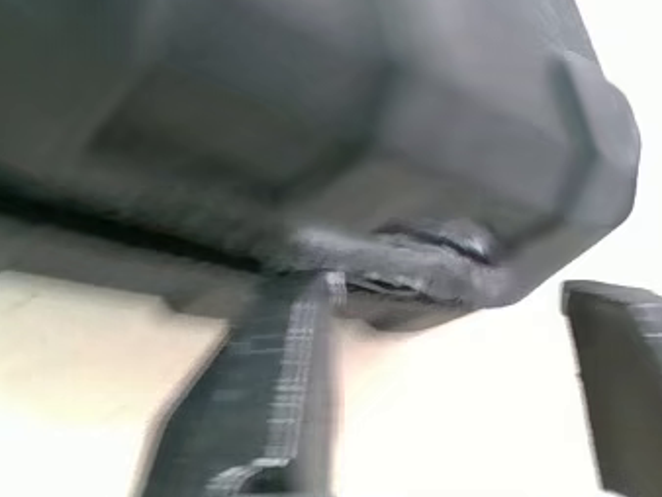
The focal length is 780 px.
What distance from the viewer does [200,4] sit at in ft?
0.302

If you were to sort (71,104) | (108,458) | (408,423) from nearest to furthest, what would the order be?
(71,104) < (108,458) < (408,423)

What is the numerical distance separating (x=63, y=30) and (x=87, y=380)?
0.061 meters

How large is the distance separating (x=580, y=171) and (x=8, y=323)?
95 mm

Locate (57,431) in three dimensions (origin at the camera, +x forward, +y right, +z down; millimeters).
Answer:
(122, -42, 28)

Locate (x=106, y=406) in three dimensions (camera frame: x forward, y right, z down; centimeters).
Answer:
(12.8, -3.6, 2.5)

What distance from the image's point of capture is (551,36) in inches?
5.32

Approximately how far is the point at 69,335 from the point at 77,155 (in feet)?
0.136

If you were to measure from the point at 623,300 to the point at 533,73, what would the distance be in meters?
0.048

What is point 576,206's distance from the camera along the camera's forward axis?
129mm

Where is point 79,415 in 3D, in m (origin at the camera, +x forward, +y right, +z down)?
(0.125, -0.039, 0.026)

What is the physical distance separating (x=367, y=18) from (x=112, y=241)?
0.048 m

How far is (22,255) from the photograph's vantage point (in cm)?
11.5

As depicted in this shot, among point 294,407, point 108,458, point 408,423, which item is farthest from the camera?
point 408,423

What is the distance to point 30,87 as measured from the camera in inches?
3.64

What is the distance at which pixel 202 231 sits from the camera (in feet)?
0.382

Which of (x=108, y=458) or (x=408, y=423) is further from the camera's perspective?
(x=408, y=423)

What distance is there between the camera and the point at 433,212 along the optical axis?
12.1 centimetres

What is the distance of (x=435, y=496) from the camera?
162 millimetres

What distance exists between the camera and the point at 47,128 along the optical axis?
96 mm

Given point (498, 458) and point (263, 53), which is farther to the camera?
point (498, 458)

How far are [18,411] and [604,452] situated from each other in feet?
0.279

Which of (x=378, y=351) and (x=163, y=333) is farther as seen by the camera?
(x=378, y=351)
